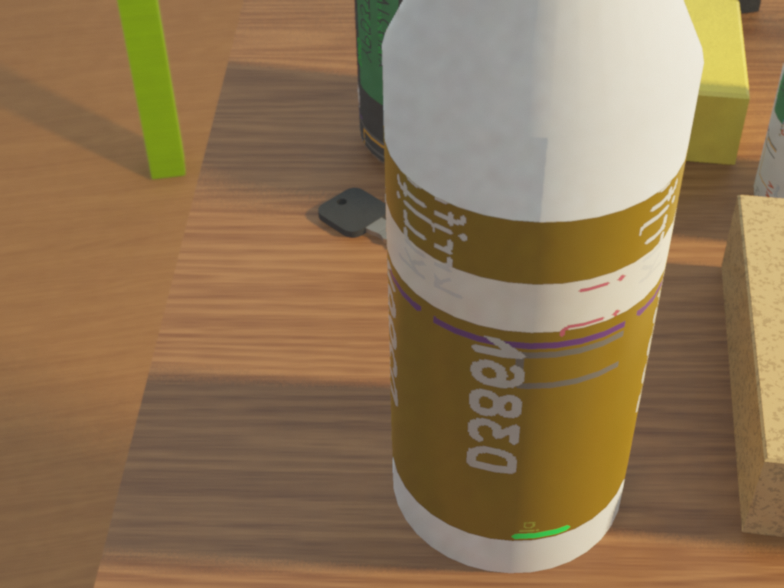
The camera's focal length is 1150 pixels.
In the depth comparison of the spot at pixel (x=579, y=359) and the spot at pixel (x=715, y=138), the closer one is the spot at pixel (x=579, y=359).
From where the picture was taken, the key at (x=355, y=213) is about 17 inches away.
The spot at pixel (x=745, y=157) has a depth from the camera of 18 inches.
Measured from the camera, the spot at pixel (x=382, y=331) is 15 inches away.
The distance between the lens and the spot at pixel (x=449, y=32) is 9 inches.
